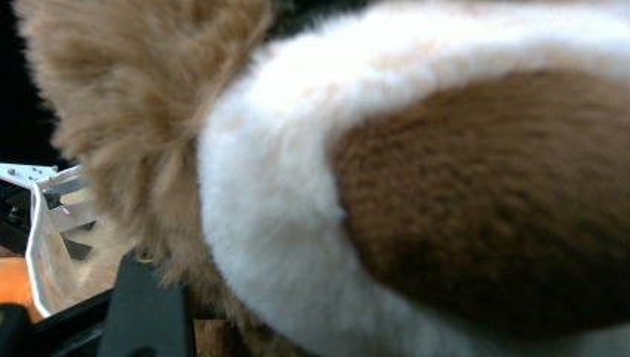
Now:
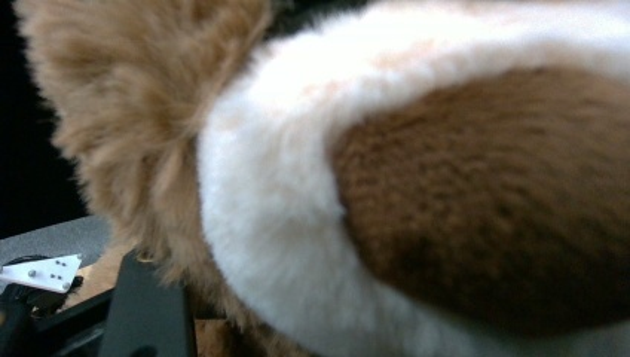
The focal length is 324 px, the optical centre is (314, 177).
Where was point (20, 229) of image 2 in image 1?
out of view
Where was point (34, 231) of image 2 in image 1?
out of view
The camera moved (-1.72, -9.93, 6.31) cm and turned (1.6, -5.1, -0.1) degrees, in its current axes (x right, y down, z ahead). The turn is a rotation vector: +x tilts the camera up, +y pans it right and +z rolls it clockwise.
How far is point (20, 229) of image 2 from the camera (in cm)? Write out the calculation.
Same point in image 1: out of view, so can't triangulate
Depth ≈ 114.0 cm
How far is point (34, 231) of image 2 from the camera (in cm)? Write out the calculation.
Same point in image 1: out of view, so can't triangulate
Depth ≈ 117.4 cm
